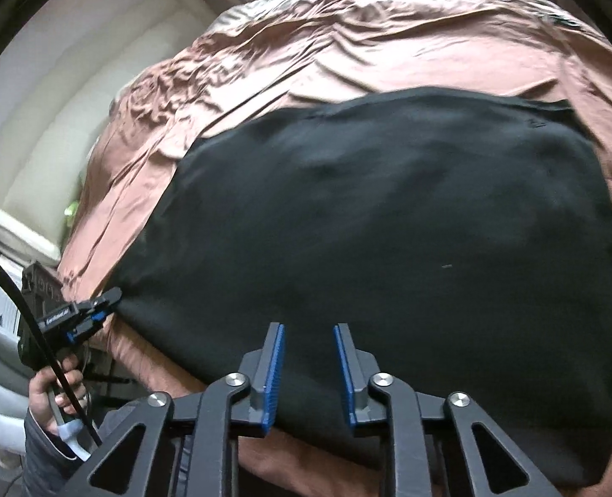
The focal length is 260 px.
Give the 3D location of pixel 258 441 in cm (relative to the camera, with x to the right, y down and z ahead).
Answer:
(-3.7, 14.7, 15.6)

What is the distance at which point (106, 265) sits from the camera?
0.428 meters

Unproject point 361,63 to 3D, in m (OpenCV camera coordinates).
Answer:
(0.076, -0.260, 0.289)

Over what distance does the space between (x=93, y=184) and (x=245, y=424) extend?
0.968 metres

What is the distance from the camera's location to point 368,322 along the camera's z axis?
0.517ft

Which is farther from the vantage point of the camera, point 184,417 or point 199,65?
point 199,65

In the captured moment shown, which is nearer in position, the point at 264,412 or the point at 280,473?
the point at 264,412

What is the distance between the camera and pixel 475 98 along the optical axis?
0.590 feet

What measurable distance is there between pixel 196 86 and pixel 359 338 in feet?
2.459

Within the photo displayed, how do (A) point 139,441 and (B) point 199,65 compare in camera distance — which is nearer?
(A) point 139,441

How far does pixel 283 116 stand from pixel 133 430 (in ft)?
1.058

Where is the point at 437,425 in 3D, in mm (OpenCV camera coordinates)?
(38, 50, 55)

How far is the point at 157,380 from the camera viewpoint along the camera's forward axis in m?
0.227

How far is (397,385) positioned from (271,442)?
14.3 cm

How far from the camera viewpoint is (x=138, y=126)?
61.0cm

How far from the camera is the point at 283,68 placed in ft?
1.288

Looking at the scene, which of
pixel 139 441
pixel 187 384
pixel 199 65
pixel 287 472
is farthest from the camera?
pixel 199 65

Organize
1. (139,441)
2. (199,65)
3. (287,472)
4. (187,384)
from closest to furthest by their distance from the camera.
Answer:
(139,441)
(287,472)
(187,384)
(199,65)

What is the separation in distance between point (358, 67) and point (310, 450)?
0.420 m

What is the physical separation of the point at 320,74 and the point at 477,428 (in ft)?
1.329

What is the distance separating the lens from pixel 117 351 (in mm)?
284

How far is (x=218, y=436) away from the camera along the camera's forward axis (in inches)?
1.88

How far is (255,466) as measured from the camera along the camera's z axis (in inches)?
5.81
